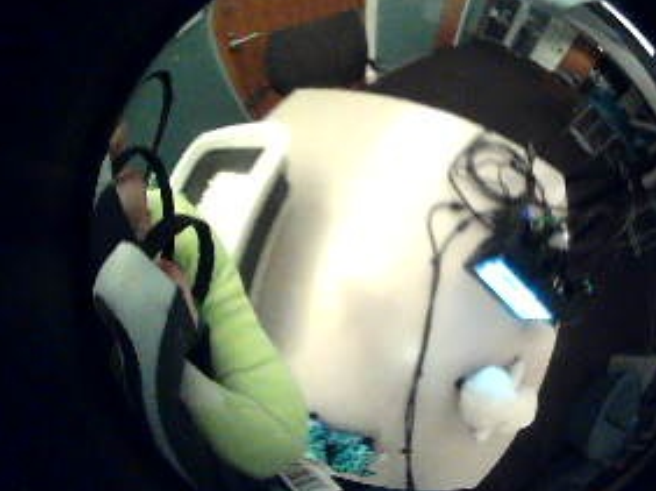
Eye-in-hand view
**Question:** depth from camera for point [431, 187]
**Answer:** 27.5 cm, roughly.

**Question:** Depth estimate for point [380, 140], please.
**Answer:** I'd say 33.5 cm.

**Question:** am i right that point [515, 264] is further from camera than point [545, 196]
(yes/no)
**Answer:** no

**Question:** Check whether point [350, 208] lies at a greater depth than point [503, 299]. (yes/no)
**Answer:** yes

**Question:** Point [403, 182] — depth?
**Answer:** I'd estimate 29.3 cm.

**Question:** Determine the distance from point [350, 208] to point [380, 140].
**Answer:** roughly 16.2 cm

